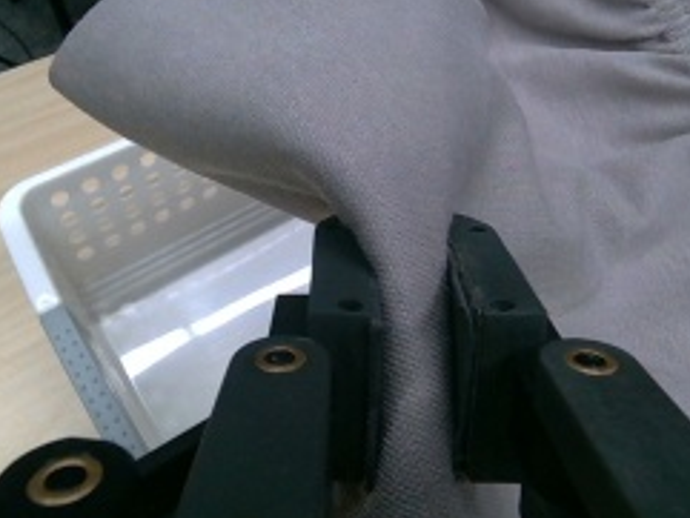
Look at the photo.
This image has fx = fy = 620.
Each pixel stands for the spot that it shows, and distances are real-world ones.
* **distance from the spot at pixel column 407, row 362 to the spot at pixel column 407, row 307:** 0.7 cm
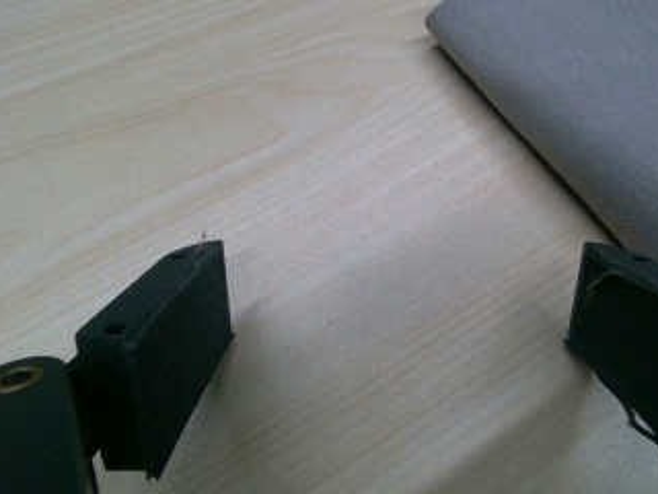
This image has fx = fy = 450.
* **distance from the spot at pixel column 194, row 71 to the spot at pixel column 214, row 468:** 11.9 cm
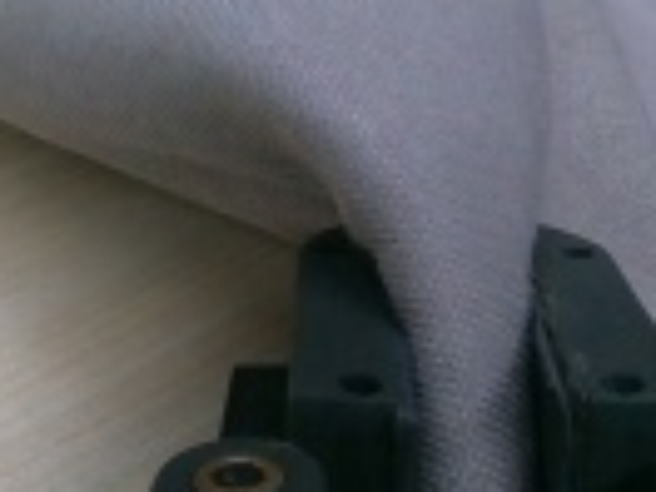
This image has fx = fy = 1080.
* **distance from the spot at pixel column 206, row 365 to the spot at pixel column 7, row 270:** 3.2 cm
